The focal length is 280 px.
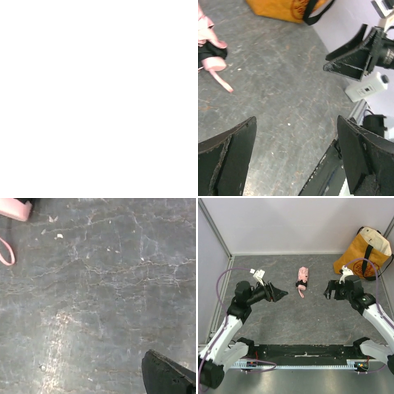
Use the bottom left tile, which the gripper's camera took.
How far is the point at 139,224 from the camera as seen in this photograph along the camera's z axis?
32.9 cm

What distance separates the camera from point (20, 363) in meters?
0.339

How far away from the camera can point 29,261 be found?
35.2 centimetres

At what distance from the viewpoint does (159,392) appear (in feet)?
0.404

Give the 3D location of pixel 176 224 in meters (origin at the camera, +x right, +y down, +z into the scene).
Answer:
(0.085, -0.077, 0.321)

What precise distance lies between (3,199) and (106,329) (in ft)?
0.638

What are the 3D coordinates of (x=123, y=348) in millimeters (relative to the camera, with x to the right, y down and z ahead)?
(28, 60, 316)

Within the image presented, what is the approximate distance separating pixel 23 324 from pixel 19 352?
0.037 meters

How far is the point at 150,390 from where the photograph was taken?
0.134 meters

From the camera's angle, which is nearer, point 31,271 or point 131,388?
point 131,388

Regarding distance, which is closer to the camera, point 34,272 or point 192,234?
point 192,234

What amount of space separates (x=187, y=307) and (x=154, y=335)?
4.5cm

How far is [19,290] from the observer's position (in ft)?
1.151

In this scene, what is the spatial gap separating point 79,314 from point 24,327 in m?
0.075

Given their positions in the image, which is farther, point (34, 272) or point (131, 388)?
point (34, 272)

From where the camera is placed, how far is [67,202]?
1.151 ft

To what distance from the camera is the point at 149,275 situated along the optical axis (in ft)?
1.050

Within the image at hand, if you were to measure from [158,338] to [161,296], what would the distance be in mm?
46

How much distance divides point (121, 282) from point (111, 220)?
0.074 meters

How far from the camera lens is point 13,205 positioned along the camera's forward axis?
1.069ft

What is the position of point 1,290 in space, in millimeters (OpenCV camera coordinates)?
(-128, -8, 356)
